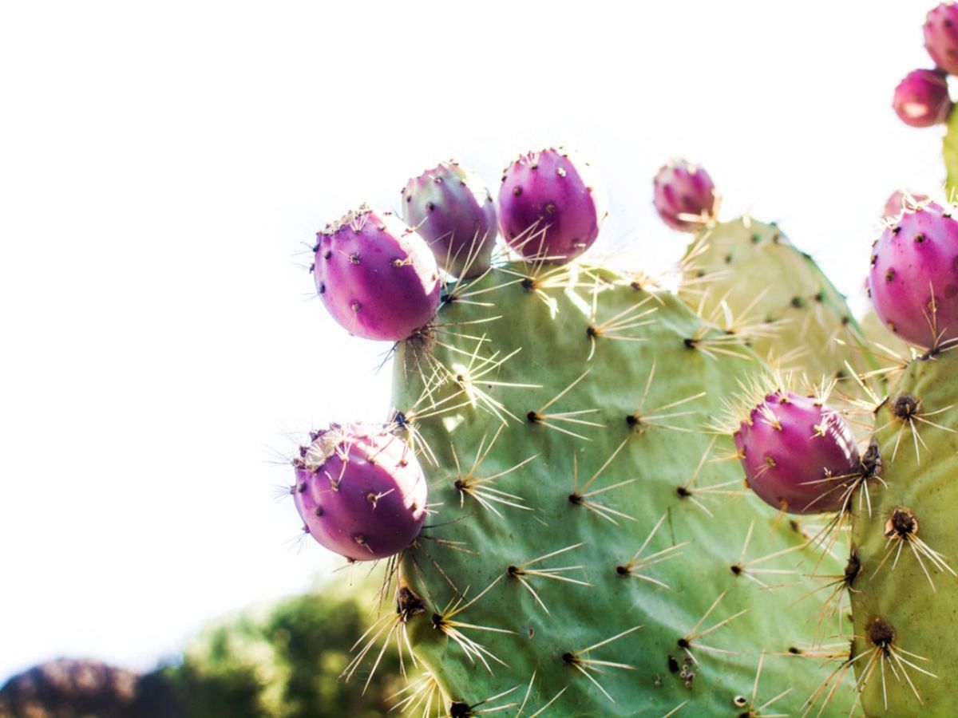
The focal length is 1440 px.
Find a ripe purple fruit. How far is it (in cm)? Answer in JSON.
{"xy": [359, 491], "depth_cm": 55.4}
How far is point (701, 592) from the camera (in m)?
0.656
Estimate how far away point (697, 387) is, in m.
0.715
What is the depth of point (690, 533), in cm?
67.0
